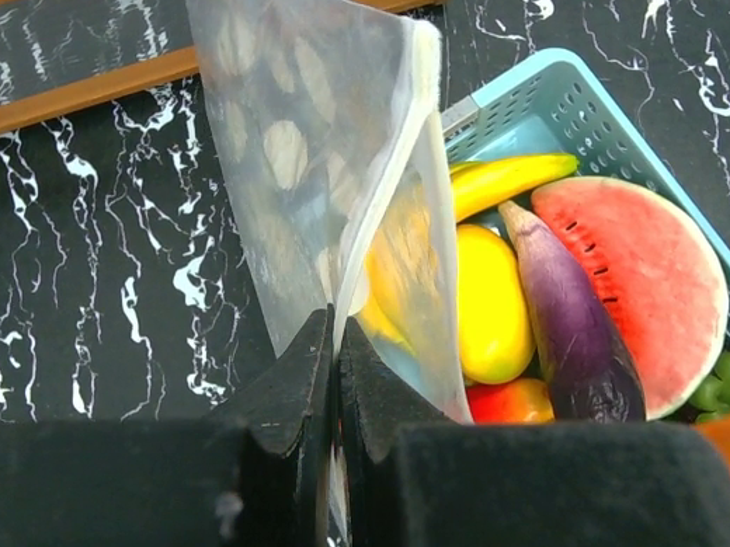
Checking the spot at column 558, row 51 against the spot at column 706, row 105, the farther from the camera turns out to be the spot at column 706, row 105.
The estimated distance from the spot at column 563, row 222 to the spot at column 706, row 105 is 0.161 meters.
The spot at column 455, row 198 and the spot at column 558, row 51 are 0.105 meters apart.
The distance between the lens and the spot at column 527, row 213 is 0.344 meters.
